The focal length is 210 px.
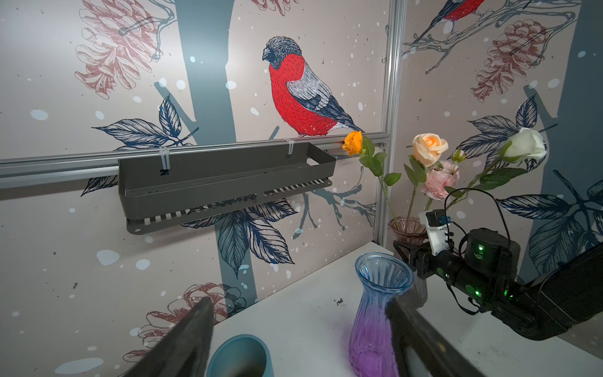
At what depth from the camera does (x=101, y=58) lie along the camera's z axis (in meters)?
0.361

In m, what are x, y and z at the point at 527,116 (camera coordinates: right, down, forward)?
(0.548, -0.152, 0.509)

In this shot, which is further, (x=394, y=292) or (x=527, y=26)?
(x=527, y=26)

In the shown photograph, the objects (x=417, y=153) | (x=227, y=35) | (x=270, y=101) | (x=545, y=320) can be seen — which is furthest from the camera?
(x=270, y=101)

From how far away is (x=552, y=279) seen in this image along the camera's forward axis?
322mm

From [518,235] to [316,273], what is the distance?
1.866 ft

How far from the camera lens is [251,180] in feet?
1.234

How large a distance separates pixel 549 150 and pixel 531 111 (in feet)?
0.315

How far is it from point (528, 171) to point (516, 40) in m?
0.295

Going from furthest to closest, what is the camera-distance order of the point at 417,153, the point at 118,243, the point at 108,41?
1. the point at 417,153
2. the point at 118,243
3. the point at 108,41

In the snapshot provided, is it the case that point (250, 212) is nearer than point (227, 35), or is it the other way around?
point (227, 35)

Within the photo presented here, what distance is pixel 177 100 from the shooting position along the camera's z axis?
17.19 inches

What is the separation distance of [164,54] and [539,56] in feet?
2.645

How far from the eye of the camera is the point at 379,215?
90.5 cm

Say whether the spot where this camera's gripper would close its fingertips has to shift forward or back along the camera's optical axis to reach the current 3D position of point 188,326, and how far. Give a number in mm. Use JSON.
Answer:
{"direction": "back", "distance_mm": 20}

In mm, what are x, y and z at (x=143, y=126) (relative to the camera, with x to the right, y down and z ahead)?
(-303, -104, 411)

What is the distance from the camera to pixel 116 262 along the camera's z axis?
42.3cm

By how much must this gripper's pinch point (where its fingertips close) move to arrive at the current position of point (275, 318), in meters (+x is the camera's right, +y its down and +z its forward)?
(-0.064, 0.280, 0.465)

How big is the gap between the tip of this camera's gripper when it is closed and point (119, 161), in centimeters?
39.6

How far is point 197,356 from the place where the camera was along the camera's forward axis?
0.081 metres

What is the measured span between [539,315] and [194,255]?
651 millimetres

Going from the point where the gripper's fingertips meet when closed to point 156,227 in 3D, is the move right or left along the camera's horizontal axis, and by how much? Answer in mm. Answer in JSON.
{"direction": "left", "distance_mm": 214}

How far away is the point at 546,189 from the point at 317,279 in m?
0.628

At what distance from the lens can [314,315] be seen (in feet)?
1.852

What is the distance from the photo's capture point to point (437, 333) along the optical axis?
70 millimetres

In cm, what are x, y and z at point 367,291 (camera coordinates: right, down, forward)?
(12.1, 18.0, 38.1)
